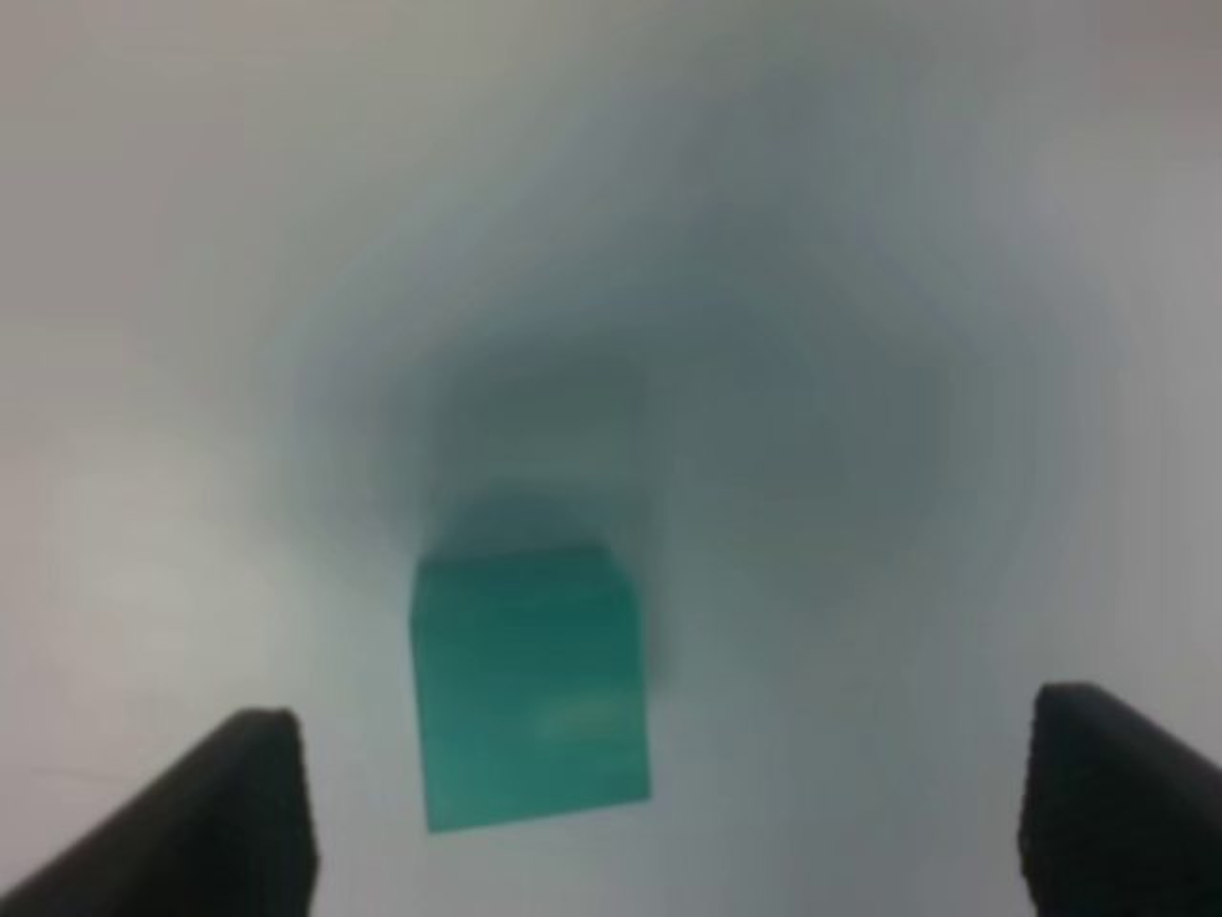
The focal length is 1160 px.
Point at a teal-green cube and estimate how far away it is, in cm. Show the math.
Pixel: (524, 639)
Endpoints: (416, 697), (643, 677)
Size in the image = √((643 − 416)² + (697 − 677)²) = 228 px
Physical size ≈ 3.9 cm
Distance = focal length × physical size / size in the image = 1160 × 3.9 / 228 = 19.8 cm
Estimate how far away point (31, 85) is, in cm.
21.3
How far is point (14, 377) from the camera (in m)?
0.22
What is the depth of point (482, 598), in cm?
20.4
